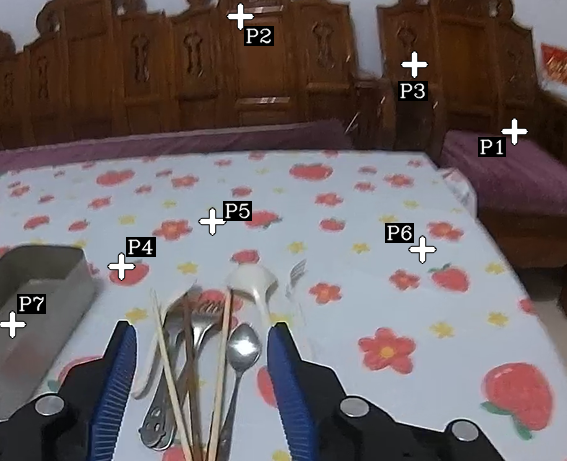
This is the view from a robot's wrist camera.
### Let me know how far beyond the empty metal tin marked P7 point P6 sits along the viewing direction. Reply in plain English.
Seen from the camera, point P6 lies further off than the empty metal tin marked P7 by about 0.14 metres.

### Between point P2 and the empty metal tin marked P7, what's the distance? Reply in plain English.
Taking depth into account, point P2 and the empty metal tin marked P7 are 1.31 metres apart.

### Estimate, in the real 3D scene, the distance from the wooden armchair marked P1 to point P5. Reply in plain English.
Measured in 3D, the distance from the wooden armchair marked P1 to point P5 is 1.35 metres.

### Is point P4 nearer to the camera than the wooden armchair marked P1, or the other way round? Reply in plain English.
Between point P4 and the wooden armchair marked P1, the nearer to the camera turns out to be point P4.

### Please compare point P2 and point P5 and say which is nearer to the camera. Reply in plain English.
In the comparison between point P2 and point P5, the closer to the camera is point P5.

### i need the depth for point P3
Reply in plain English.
The distance from the camera to point P3 is 1.29 metres.

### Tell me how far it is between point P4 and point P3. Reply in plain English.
distance from point P4 to point P3 is roughly 1.29 metres

